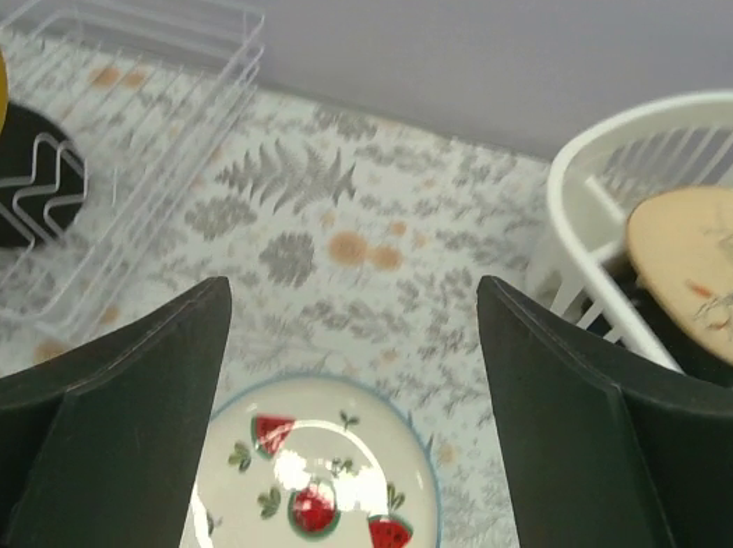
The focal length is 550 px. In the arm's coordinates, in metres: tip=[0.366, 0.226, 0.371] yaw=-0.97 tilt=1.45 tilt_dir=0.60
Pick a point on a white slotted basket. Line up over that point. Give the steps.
White slotted basket: at (581, 179)
Going straight down, the gripper lands at: (350, 476)
Error right in the image ≈ 0.193 m
Error up in the image ≈ 0.219 m
Image right, in the arm's axes = (cos(yaw), sin(yaw)) = (cos(-0.97), sin(-0.97)) = (0.565, -0.825)
Image up, in the arm's axes = (-sin(yaw), cos(yaw)) = (0.825, 0.565)
Move = error right × image right + error up × image up = 0.193 × (0.565, -0.825) + 0.219 × (0.825, 0.565) = (0.290, -0.035) m
New position = tip + move = (0.366, 0.226) + (0.290, -0.035) = (0.656, 0.191) m
Distance to move = √(0.290² + (-0.035)²) = 0.292 m
Lined up to begin with (within 0.02 m)? 0.292 ≥ 0.02, so no
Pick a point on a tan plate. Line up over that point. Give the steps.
Tan plate: at (728, 285)
Going straight down, the gripper lands at: (350, 476)
Error right in the image ≈ 0.298 m
Error up in the image ≈ 0.129 m
Image right, in the arm's axes = (cos(yaw), sin(yaw)) = (cos(-0.97), sin(-0.97)) = (0.565, -0.825)
Image up, in the arm's axes = (-sin(yaw), cos(yaw)) = (0.825, 0.565)
Move = error right × image right + error up × image up = 0.298 × (0.565, -0.825) + 0.129 × (0.825, 0.565) = (0.275, -0.173) m
New position = tip + move = (0.366, 0.226) + (0.275, -0.173) = (0.641, 0.053) m
Distance to move = √(0.275² + (-0.173)²) = 0.325 m
Lined up to begin with (within 0.02 m)? 0.325 ≥ 0.02, so no
